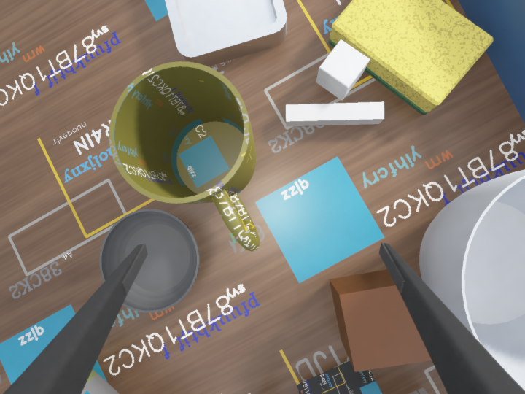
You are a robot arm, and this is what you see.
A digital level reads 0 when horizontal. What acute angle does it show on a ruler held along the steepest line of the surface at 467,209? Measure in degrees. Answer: 88
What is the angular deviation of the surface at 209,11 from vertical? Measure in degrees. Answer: 90
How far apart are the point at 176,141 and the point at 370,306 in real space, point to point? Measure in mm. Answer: 197
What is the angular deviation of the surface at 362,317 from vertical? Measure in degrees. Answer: 90
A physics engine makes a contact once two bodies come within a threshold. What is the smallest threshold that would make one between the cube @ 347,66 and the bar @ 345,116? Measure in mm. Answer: 7
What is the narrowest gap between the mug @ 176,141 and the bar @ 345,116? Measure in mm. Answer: 31
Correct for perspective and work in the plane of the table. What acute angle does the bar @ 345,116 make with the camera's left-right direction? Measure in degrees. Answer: 0
